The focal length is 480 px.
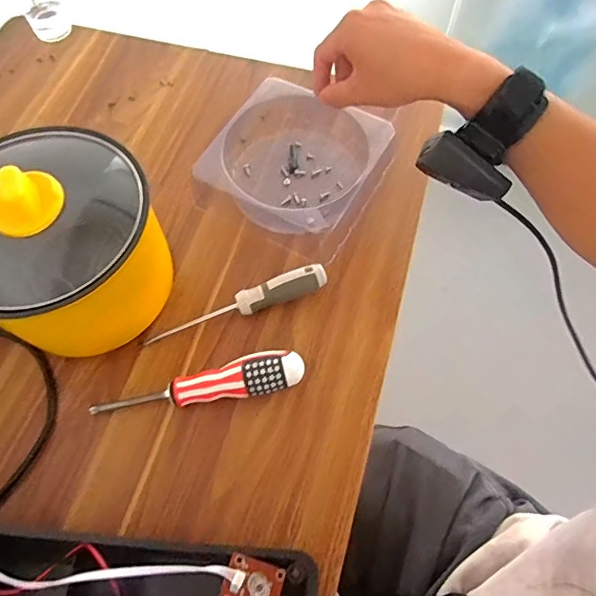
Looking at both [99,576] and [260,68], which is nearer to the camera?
[99,576]

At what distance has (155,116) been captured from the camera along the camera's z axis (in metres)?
0.579

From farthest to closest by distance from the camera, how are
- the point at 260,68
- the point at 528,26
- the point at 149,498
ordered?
the point at 528,26 → the point at 260,68 → the point at 149,498

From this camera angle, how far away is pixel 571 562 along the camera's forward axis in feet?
1.072

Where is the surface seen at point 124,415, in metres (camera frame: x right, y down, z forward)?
(-0.153, 0.103, 0.423)

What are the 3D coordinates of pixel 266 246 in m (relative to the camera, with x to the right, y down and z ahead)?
(-0.032, -0.052, 0.489)

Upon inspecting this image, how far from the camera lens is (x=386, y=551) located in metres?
0.509

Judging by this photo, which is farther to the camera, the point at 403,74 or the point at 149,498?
the point at 149,498

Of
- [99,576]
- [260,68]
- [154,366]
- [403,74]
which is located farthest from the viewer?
[260,68]

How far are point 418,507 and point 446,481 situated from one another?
0.042 meters

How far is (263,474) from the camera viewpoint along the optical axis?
0.405 m

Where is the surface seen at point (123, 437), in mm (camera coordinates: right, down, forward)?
(-151, 121, 415)

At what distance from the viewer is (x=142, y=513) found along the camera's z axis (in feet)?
1.271

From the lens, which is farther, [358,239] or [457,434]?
[457,434]

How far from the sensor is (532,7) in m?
1.150

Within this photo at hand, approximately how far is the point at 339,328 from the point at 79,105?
426 millimetres

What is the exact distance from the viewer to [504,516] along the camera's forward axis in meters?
0.519

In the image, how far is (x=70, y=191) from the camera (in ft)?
1.475

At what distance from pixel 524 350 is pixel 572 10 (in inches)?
37.23

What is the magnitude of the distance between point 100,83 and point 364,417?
1.700 feet

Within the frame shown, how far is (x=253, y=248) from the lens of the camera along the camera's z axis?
49.0cm

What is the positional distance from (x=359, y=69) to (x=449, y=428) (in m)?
0.513

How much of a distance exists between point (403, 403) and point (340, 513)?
33.9 centimetres
